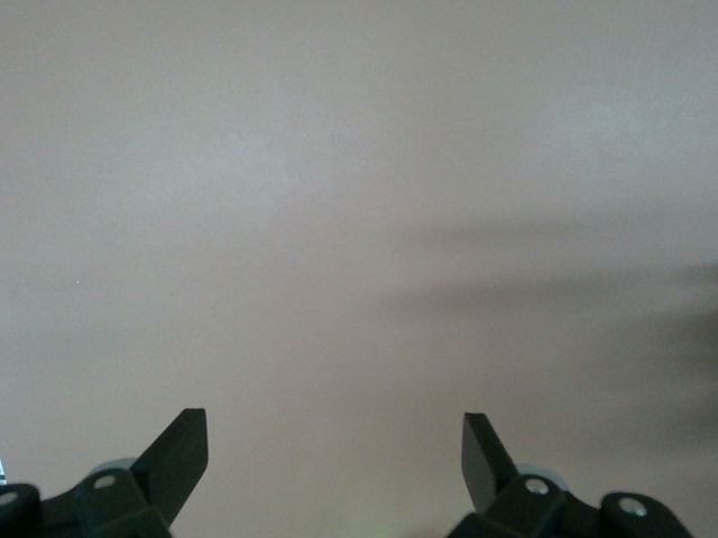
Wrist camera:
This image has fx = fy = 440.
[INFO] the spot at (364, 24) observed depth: 54.1 centimeters
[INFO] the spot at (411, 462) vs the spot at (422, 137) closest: the spot at (422, 137)
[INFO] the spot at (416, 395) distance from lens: 63.1 centimeters
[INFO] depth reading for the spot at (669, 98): 54.7 centimeters
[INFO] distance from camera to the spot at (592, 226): 58.0 centimeters
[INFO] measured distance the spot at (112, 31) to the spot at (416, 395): 63.4 centimeters
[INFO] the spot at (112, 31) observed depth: 55.2 centimeters
